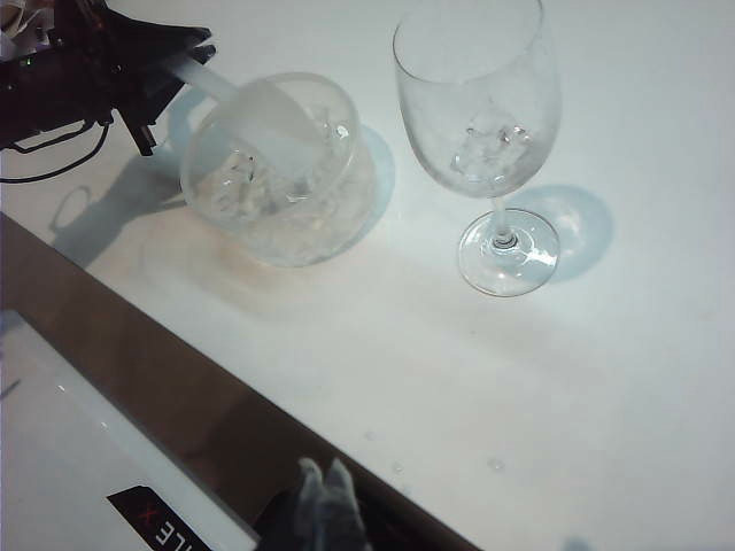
How far is pixel (139, 473) from pixel (423, 40)? Answer in centimeters. Round it. Leave out the unit. Answer: 37
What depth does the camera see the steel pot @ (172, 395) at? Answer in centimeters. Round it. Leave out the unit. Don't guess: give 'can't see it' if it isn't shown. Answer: can't see it
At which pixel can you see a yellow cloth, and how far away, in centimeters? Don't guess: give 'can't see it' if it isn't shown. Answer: can't see it
am i right that the tub @ (277, 172) is further from camera than pixel (624, 520)
(Y/N)
Don't guess: give 'can't see it' if it isn't shown. Answer: Y.
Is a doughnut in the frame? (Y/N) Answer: N.
What's the z-distance of pixel (300, 288) from the camera? Answer in centimeters. Round it. Leave out the unit. Answer: 43
